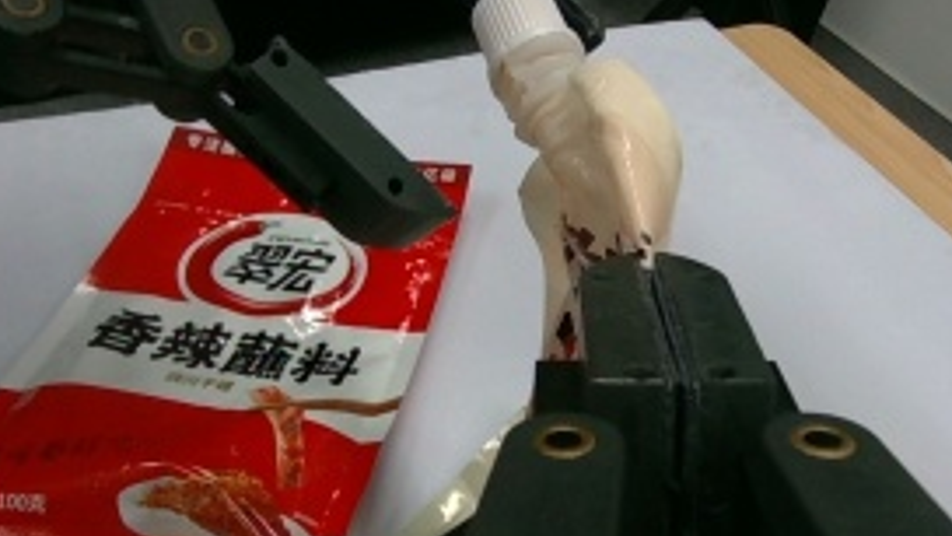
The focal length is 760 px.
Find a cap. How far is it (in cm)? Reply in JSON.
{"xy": [512, 19], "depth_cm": 12.4}
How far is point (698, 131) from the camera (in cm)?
47.8
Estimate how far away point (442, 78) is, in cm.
48.2
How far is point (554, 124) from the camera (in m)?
0.108
